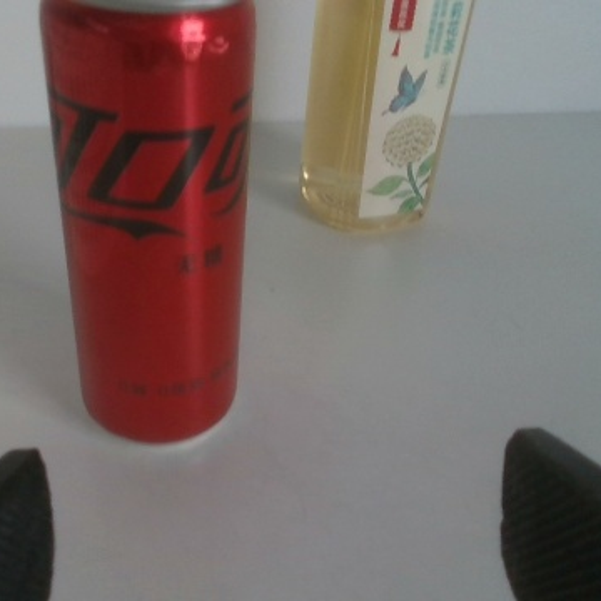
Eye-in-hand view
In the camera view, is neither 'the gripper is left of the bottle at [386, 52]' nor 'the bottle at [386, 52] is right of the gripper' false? yes
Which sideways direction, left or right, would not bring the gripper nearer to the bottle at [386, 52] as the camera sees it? left
